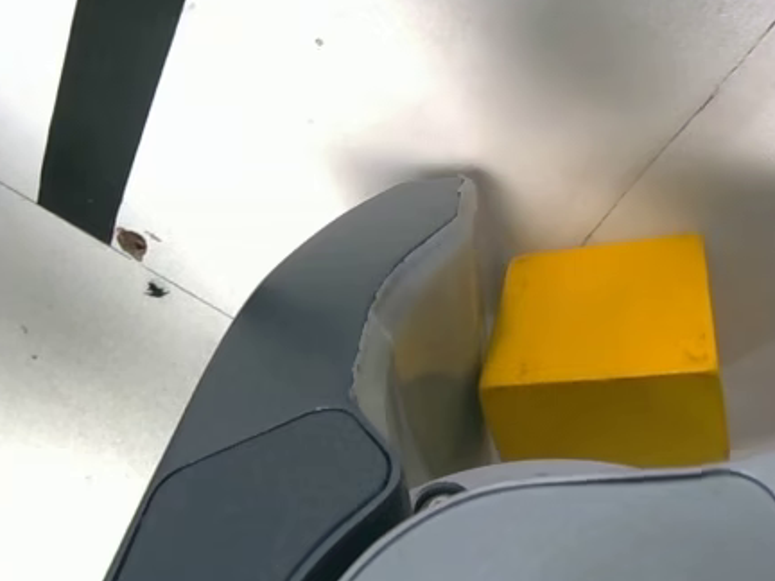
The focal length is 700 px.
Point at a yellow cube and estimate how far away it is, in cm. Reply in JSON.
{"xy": [601, 370], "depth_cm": 11.3}
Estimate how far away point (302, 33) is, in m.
0.132
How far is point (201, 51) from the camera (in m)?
0.139
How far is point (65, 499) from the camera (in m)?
0.255
